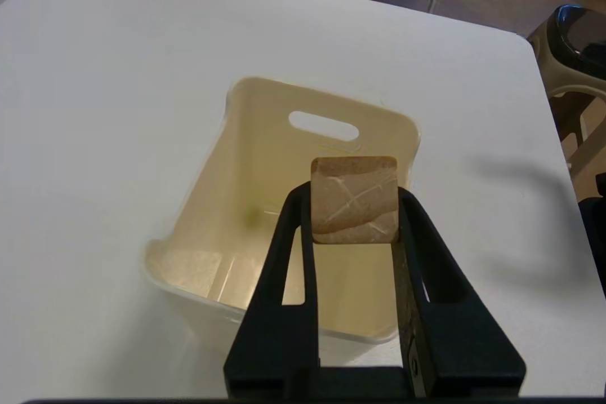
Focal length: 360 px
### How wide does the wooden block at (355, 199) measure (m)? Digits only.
0.026

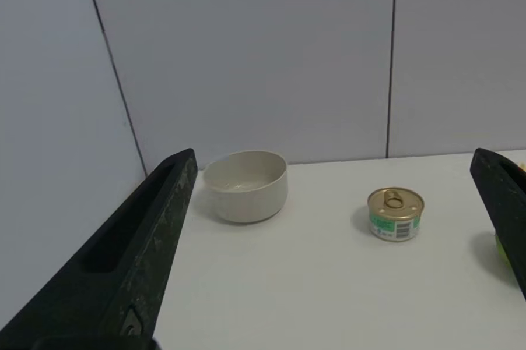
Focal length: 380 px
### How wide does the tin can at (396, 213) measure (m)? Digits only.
0.059

